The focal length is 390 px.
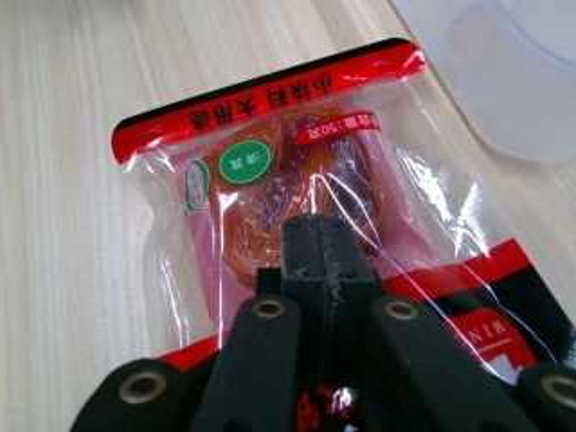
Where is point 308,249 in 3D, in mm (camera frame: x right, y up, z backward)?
(4, -7, -85)

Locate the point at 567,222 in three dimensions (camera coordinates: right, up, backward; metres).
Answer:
(0.091, -0.002, -0.131)

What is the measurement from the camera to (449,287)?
11.0 centimetres

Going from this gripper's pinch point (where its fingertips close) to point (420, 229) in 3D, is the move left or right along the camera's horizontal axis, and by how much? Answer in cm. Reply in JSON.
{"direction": "right", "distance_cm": 3.9}

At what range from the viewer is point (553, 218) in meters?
0.132

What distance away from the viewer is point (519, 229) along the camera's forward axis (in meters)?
0.131

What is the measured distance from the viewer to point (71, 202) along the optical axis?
0.150m

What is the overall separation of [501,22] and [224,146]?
0.088m

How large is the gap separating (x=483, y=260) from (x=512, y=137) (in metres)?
0.049

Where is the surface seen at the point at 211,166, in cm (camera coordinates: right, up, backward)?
(-2.6, 1.7, -13.2)

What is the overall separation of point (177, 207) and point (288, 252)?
0.075m

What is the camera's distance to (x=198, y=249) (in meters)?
0.130

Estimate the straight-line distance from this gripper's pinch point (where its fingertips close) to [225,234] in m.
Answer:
0.025

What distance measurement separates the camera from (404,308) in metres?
0.071

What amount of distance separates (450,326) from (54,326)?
0.414 feet

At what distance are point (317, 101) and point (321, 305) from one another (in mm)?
90

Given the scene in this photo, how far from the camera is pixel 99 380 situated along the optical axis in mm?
122

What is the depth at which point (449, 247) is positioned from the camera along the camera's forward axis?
0.426 feet

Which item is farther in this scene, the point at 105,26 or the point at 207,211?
the point at 105,26

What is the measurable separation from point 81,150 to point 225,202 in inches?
3.03

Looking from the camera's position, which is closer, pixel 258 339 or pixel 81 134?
pixel 258 339

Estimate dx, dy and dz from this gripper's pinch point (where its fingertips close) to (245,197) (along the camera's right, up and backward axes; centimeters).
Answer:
(-1.8, 1.2, -1.0)

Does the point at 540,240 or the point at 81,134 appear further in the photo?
the point at 81,134

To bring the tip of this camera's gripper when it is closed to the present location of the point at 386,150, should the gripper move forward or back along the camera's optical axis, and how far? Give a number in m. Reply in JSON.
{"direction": "forward", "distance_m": 0.025}

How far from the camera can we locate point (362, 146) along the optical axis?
13.1 cm

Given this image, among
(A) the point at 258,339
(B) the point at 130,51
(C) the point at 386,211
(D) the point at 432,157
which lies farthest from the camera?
(B) the point at 130,51

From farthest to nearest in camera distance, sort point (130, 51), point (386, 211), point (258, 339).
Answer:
point (130, 51) → point (386, 211) → point (258, 339)
